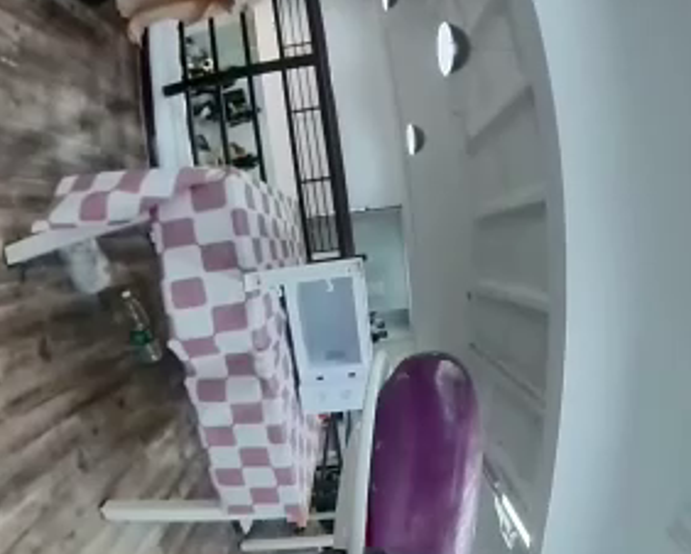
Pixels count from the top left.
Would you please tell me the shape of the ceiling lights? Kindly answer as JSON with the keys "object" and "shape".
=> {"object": "ceiling lights", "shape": "round"}
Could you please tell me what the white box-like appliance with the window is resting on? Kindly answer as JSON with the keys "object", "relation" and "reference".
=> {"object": "white box-like appliance", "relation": "on", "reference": "table with a checkered cloth"}
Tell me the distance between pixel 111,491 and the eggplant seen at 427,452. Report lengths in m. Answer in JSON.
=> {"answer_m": 1.49}
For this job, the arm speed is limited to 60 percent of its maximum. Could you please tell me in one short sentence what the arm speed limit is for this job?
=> The arm speed limit is 60 percent of its maximum.
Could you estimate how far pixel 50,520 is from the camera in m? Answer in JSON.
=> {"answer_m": 0.77}
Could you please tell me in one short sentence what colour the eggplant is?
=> The eggplant is purple.
